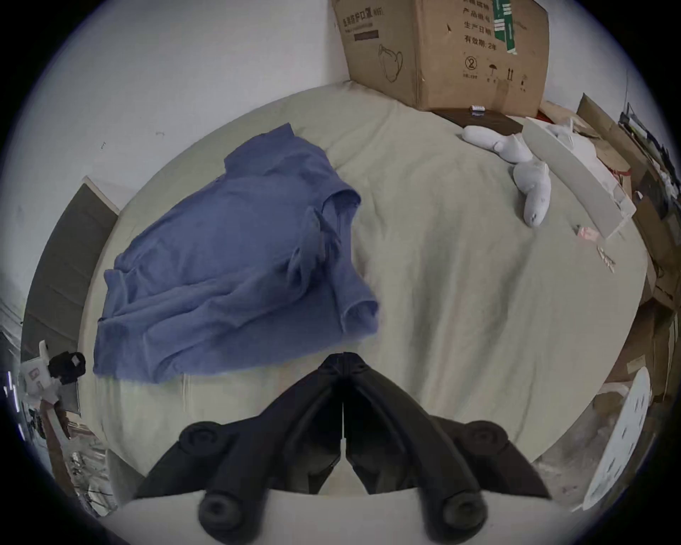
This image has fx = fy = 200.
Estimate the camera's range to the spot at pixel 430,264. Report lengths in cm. 17.1 centimetres.
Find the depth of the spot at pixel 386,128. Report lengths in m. 0.302 metres.
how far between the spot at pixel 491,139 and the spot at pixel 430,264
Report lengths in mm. 283 millimetres.
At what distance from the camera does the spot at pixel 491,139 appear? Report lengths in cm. 22.7 centimetres.
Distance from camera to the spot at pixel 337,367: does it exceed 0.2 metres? No.
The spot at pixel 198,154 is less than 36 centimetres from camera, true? No.
